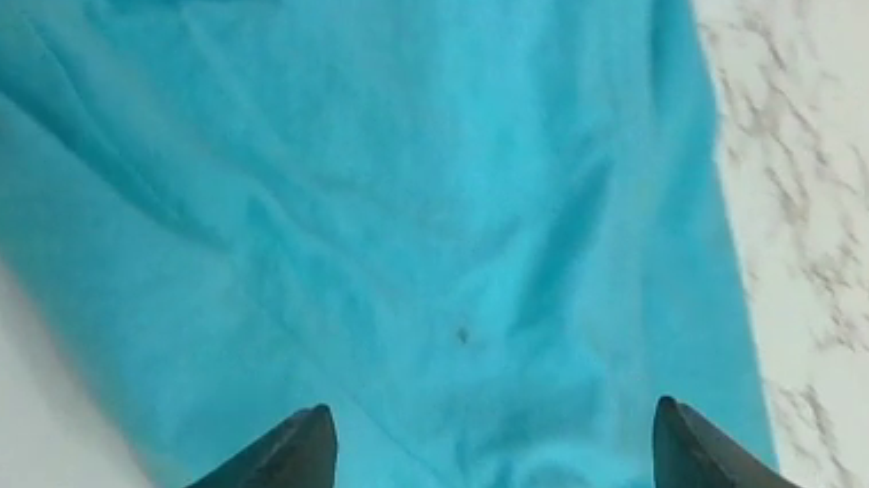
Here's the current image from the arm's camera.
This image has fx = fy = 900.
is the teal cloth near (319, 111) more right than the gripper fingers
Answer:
No.
